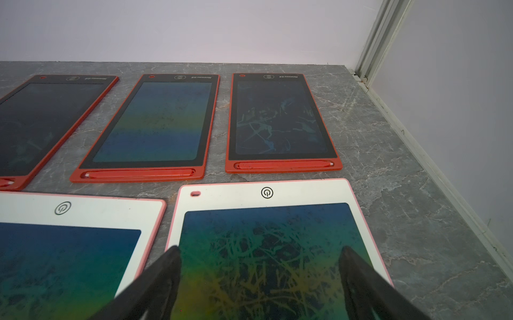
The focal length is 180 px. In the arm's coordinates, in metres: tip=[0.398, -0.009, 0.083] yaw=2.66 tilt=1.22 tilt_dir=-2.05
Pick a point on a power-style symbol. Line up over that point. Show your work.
Power-style symbol: at (266, 192)
Where the gripper would land: (257, 285)
Gap right in the image ~ 0.008 m
Gap up in the image ~ 0.079 m
Image right, in the arm's axes = (cos(yaw), sin(yaw)) = (cos(2.66), sin(2.66)) = (-0.886, 0.463)
Image up, in the arm's axes = (-sin(yaw), cos(yaw)) = (-0.463, -0.886)
Move = gap right * image right + gap up * image up = 0.008 * (-0.886, 0.463) + 0.079 * (-0.463, -0.886) = (-0.044, -0.066) m
New position = tip + move = (0.398, -0.009) + (-0.044, -0.066) = (0.354, -0.075) m
Distance to move = sqrt((-0.044)**2 + (-0.066)**2) = 0.079 m
Lined up already (within 0.02 m)? 0.079 >= 0.02, so no
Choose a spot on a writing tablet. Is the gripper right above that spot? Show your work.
Writing tablet: at (152, 143)
Where the gripper would land: (257, 285)
Gap right in the image ~ -0.141 m
Gap up in the image ~ 0.143 m
Image right, in the arm's axes = (cos(yaw), sin(yaw)) = (cos(2.66), sin(2.66)) = (-0.886, 0.463)
Image up, in the arm's axes = (-sin(yaw), cos(yaw)) = (-0.463, -0.886)
Move = gap right * image right + gap up * image up = -0.141 * (-0.886, 0.463) + 0.143 * (-0.463, -0.886) = (0.059, -0.192) m
New position = tip + move = (0.398, -0.009) + (0.059, -0.192) = (0.457, -0.201) m
Distance to move = sqrt(0.059**2 + (-0.192)**2) = 0.201 m
Lined up (within 0.02 m)? 0.201 >= 0.02, so no
